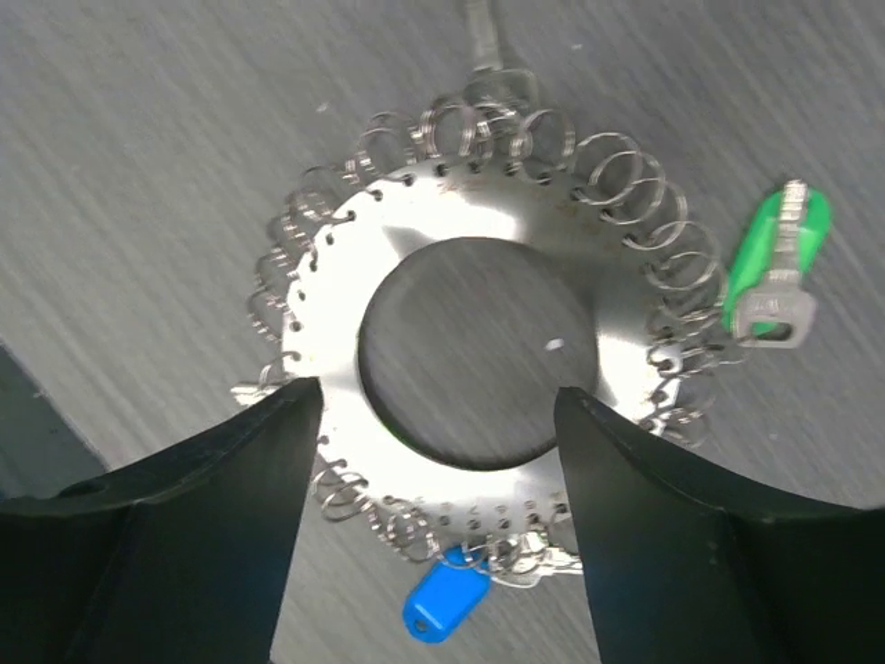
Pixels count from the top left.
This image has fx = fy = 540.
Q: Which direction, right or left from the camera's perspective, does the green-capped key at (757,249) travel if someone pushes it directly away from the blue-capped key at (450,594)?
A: right
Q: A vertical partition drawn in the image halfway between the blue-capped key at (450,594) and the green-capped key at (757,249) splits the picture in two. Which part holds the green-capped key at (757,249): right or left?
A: right
